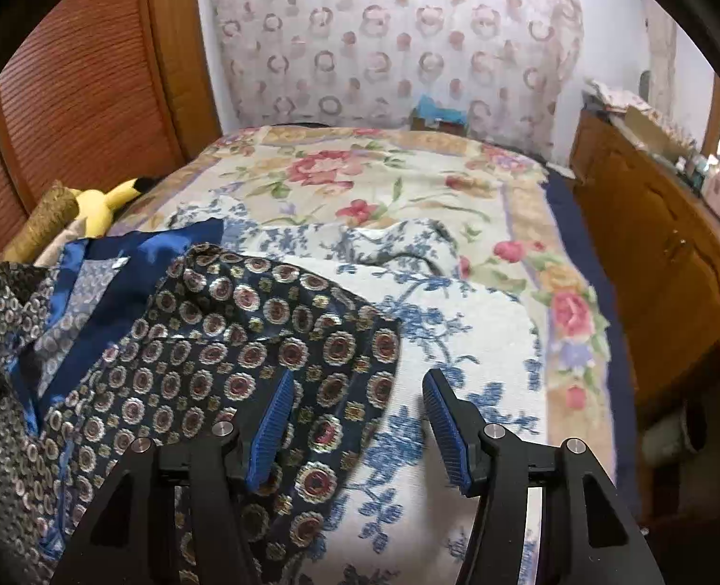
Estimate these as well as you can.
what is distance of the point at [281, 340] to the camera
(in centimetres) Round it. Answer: 14 centimetres
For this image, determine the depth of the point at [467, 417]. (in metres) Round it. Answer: 0.08 metres
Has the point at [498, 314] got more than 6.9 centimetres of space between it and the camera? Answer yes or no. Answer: yes
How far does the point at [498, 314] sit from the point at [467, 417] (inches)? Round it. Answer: 4 inches
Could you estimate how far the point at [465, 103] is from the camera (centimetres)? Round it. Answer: 136 centimetres
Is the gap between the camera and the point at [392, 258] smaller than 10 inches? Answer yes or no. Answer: no
